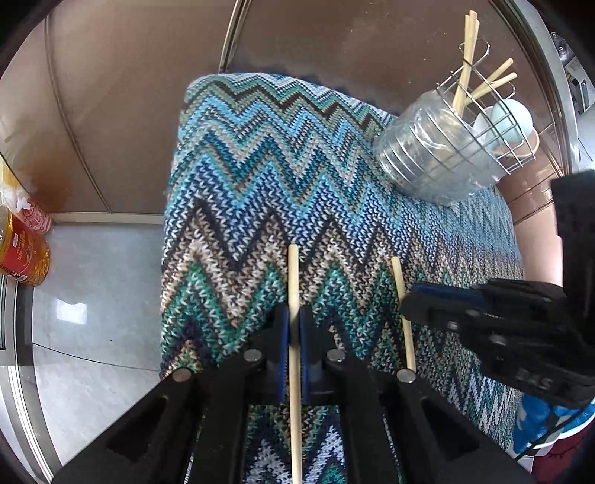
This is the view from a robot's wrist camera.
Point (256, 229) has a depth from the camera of 12 centimeters.
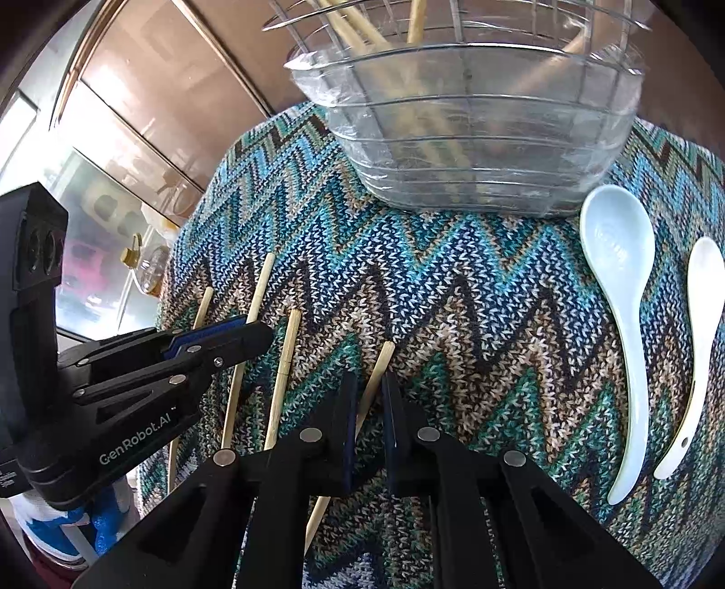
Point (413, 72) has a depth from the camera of 6 centimeters.
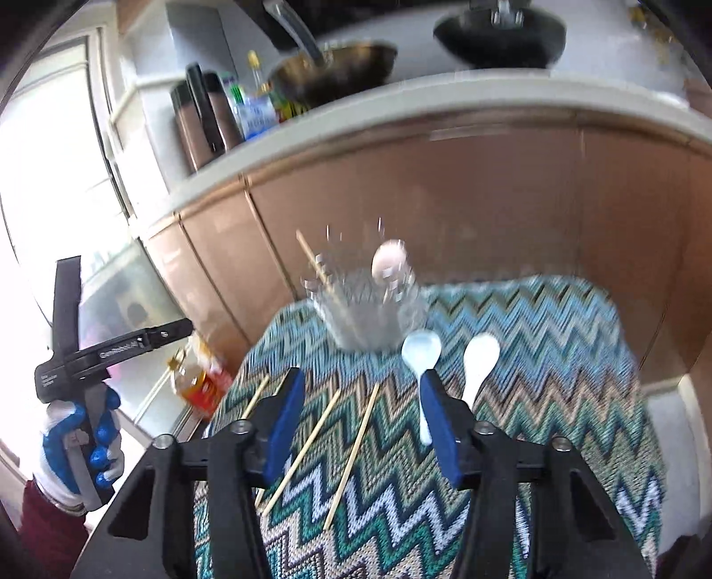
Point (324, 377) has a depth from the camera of 39 centimeters.
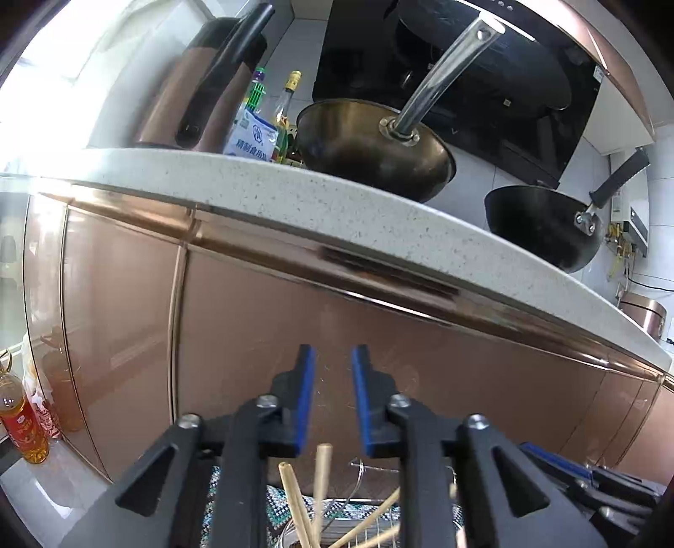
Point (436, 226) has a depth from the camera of 18 centimeters.
